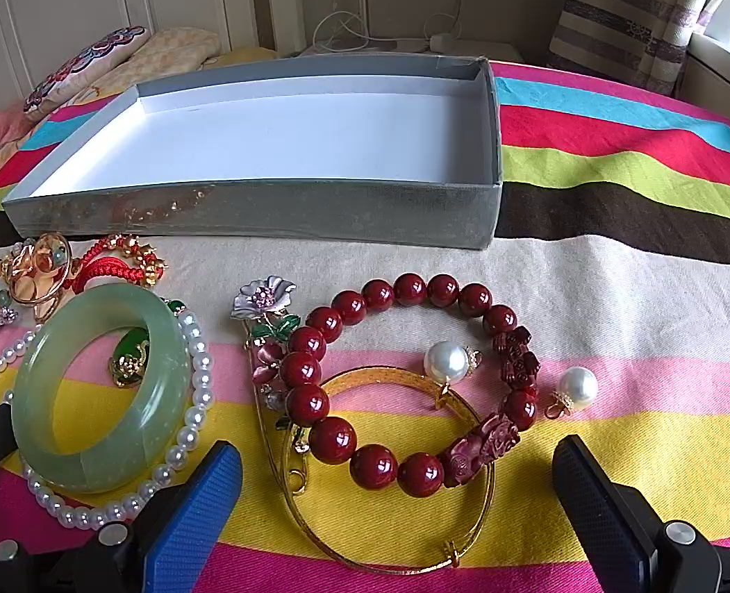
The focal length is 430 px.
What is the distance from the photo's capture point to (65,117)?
1.273 ft

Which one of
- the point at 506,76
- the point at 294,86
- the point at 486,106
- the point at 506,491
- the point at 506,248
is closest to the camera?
the point at 506,491

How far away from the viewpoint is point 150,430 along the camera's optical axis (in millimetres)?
109

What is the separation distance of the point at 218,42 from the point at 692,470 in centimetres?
122.2

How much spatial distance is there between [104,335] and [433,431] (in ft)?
0.445

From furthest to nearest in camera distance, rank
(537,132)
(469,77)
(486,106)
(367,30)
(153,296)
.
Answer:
(367,30) → (469,77) → (537,132) → (486,106) → (153,296)

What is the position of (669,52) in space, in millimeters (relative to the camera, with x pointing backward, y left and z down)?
(-382, -380, -331)

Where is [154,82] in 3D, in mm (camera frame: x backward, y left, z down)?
(-299, 180, -184)

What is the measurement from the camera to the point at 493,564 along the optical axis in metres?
0.091

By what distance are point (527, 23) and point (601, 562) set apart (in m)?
1.116

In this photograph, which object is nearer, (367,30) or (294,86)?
(294,86)

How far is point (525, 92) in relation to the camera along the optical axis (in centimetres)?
29.0

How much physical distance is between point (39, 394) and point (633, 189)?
29.0 centimetres

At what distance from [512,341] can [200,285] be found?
0.123m

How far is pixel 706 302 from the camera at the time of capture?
14.2cm

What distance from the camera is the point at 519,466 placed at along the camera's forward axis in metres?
0.108

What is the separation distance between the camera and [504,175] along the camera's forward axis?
20.6 cm

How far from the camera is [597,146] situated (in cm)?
23.1

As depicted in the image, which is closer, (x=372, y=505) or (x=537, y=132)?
(x=372, y=505)

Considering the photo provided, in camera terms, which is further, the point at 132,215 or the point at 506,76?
the point at 506,76

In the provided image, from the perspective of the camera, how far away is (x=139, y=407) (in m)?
0.111

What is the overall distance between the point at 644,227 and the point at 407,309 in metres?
0.128

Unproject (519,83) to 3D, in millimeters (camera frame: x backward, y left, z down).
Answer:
(-302, -121, -176)
